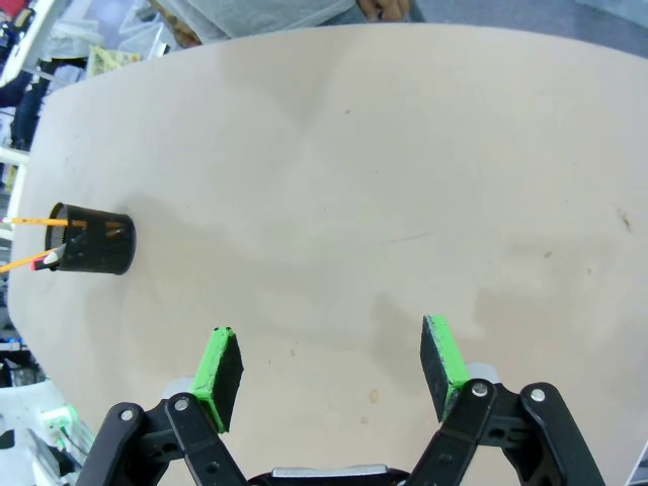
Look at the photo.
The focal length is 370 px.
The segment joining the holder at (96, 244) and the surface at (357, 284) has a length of 30.0 cm.
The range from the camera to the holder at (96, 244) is 36.4 cm.
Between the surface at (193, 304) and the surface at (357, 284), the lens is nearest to the surface at (357, 284).
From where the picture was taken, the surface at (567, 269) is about 20.8 cm away.
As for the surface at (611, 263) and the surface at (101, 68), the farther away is the surface at (101, 68).
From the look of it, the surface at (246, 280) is 32.4 cm from the camera.
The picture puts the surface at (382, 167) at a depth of 27.5 cm.
